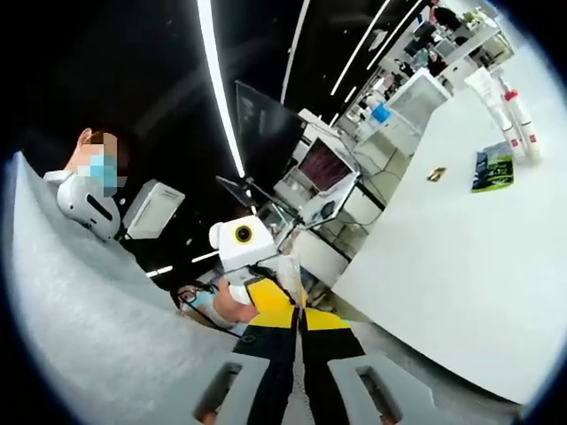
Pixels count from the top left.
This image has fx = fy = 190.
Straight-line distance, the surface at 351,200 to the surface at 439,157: 1.6 meters.
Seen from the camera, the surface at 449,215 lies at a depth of 0.3 meters.
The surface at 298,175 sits 5.6 meters from the camera.
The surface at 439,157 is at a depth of 0.5 meters.
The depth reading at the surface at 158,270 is 3.5 meters.
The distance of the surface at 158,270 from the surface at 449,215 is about 5.0 meters.
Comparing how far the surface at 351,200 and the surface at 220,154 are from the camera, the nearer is the surface at 351,200.
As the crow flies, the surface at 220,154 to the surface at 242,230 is 3.5 meters.
